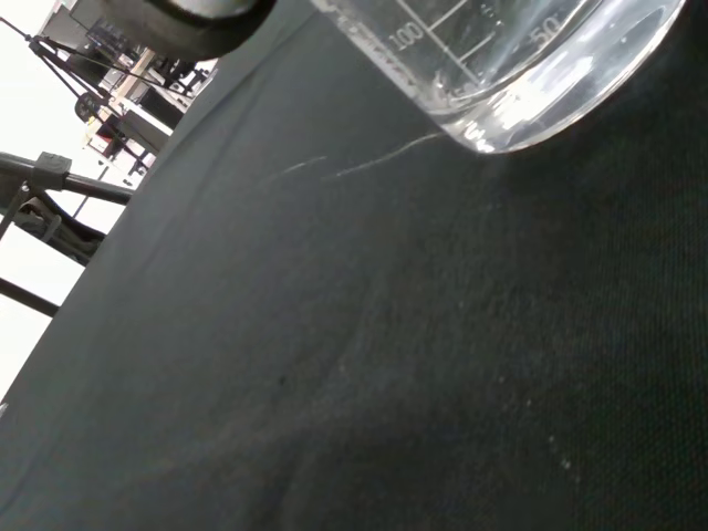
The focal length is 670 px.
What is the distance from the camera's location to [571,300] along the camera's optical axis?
114 mm

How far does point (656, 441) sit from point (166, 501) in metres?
0.147

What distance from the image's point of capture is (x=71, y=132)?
196.36 inches

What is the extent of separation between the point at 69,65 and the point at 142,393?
4999 mm

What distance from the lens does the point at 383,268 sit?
174 mm

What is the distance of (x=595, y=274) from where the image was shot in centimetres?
11.4

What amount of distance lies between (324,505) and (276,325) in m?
0.080

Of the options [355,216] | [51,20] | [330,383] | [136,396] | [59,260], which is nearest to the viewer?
[330,383]

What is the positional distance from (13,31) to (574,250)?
17.643 feet

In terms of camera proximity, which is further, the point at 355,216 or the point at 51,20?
the point at 51,20

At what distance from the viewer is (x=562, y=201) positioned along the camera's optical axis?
0.132 metres

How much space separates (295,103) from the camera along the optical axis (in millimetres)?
364

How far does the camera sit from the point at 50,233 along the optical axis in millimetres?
2975

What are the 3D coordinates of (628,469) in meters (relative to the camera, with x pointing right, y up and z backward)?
(0.035, -0.026, -0.088)

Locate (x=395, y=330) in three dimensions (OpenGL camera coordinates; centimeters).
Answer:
(0.9, -1.4, -15.2)

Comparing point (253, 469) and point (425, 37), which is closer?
point (425, 37)

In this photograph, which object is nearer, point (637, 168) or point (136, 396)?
point (637, 168)

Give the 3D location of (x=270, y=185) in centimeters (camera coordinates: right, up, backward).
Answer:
(-3.9, 3.7, -30.6)

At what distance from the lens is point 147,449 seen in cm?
22.9

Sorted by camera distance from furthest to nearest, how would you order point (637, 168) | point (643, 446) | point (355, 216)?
point (355, 216), point (637, 168), point (643, 446)

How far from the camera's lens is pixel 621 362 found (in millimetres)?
99

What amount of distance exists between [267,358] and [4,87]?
5116mm

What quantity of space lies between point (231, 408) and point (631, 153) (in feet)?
0.421
